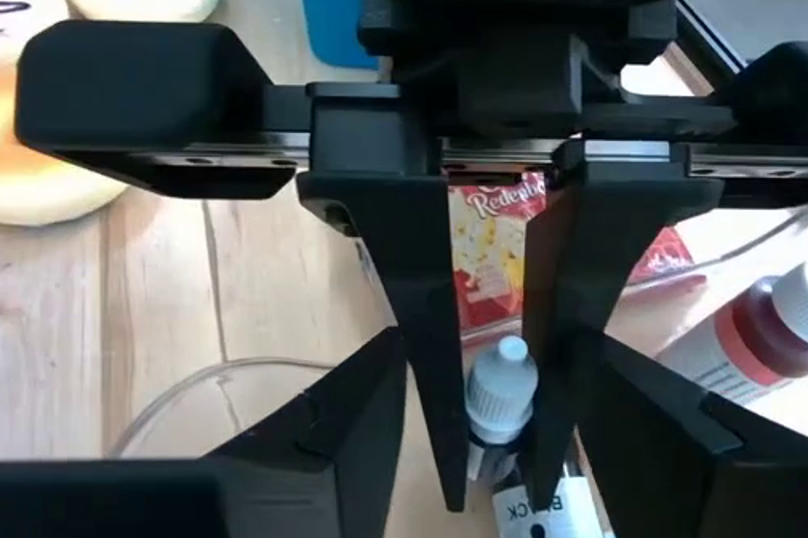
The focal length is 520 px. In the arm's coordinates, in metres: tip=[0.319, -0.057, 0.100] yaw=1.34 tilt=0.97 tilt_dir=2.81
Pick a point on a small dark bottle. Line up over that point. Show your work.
Small dark bottle: at (498, 401)
Where the gripper would land: (497, 354)
Error right in the picture ~ 0.000 m
Error up in the picture ~ -0.009 m
Picture right, in the arm's axes = (cos(yaw), sin(yaw)) = (cos(1.34), sin(1.34)) = (0.229, 0.973)
Picture up, in the arm's axes = (-sin(yaw), cos(yaw)) = (-0.973, 0.229)
Move = error right * picture right + error up * picture up = 0.000 * (0.229, 0.973) + (-0.009) * (-0.973, 0.229) = (0.009, -0.002) m
Target = tip + move = (0.319, -0.057) + (0.009, -0.002) = (0.328, -0.059) m
Distance to move = sqrt(0.009**2 + (-0.002)**2) = 0.009 m
Lined up before the move (within 0.02 m)? 0.009 < 0.02, so yes
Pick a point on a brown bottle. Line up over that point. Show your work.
Brown bottle: at (772, 327)
Where the gripper would land: (497, 354)
Error right in the picture ~ 0.100 m
Error up in the picture ~ 0.031 m
Picture right, in the arm's axes = (cos(yaw), sin(yaw)) = (cos(1.34), sin(1.34)) = (0.229, 0.973)
Picture up, in the arm's axes = (-sin(yaw), cos(yaw)) = (-0.973, 0.229)
Move = error right * picture right + error up * picture up = 0.100 * (0.229, 0.973) + 0.031 * (-0.973, 0.229) = (-0.007, 0.104) m
Target = tip + move = (0.319, -0.057) + (-0.007, 0.104) = (0.312, 0.047) m
Distance to move = sqrt((-0.007)**2 + 0.104**2) = 0.104 m
Lined up before the move (within 0.02 m)? 0.104 >= 0.02, so no
